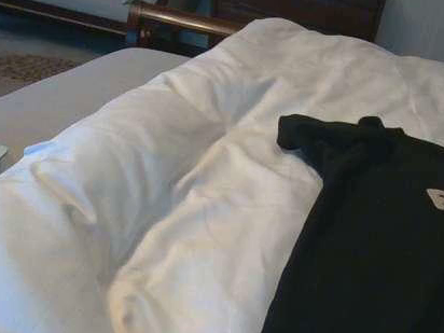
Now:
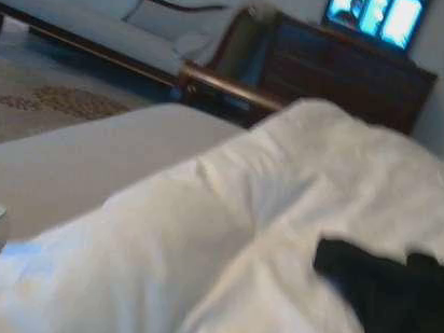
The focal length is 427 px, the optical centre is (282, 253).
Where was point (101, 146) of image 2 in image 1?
[72, 93]
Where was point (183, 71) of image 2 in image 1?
[134, 12]
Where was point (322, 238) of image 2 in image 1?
[281, 117]
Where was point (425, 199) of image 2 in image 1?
[380, 87]
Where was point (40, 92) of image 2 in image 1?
out of view
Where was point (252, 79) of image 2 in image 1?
[205, 13]
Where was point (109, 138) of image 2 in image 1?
[78, 86]
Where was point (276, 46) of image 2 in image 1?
out of view
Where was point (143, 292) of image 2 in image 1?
[140, 160]
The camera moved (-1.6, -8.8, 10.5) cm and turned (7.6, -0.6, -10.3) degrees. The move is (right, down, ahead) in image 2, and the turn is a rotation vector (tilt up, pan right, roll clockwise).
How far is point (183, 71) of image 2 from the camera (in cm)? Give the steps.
In image 1: (134, 12)
Lens distortion: small
With the camera's turn undone = (134, 12) rotated by (-7.6, 0.6, 10.3) degrees = (186, 62)
Parallax in y = 62 - 71 = -9 px, too small to triangulate
Depth ≈ 163.0 cm
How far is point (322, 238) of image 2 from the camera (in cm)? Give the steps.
In image 1: (281, 117)
Lens distortion: small
With the camera's turn undone = (281, 117) rotated by (-7.6, 0.6, 10.3) degrees = (304, 179)
Parallax in y = 179 - 238 = -59 px
Pixels from centre = 179 - 253 = -74 px
Depth = (focal length × move down - pixels from centre × move ahead) / parallax = (427 × (-8.8) - (-74) × 10.5) / (-59) = (-3757.6 - (-777)) / (-59) = -2980.6 / (-59) = 50.5 cm
